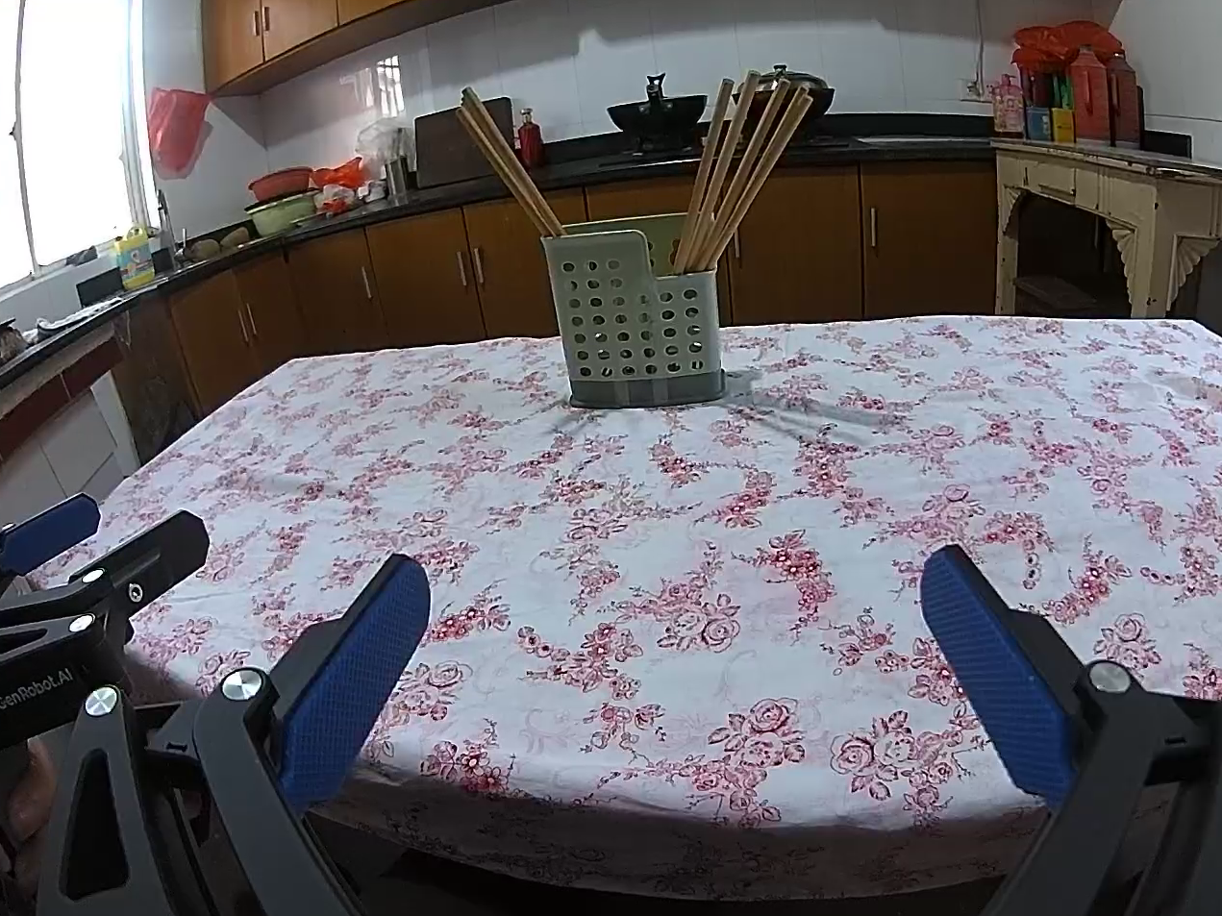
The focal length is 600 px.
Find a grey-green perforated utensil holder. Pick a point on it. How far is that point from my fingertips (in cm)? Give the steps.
Where the fingertips would meet: at (682, 548), depth ≈ 12.9 cm
Grey-green perforated utensil holder: at (637, 327), depth ≈ 45.6 cm
Ahead = object depth - fingertip depth = 45.6 - 12.9 = 32.7 cm
Right of the fingertips ≈ -3.1 cm
Down from the fingertips ≈ -8.1 cm
Straight-line distance = sqrt(ahead^2 + right^2 + down^2) = sqrt(32.7^2 + (-3.1)^2 + (-8.1)^2) = 33.8 cm
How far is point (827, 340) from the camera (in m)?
0.58
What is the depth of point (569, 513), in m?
0.35
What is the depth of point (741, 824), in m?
0.17
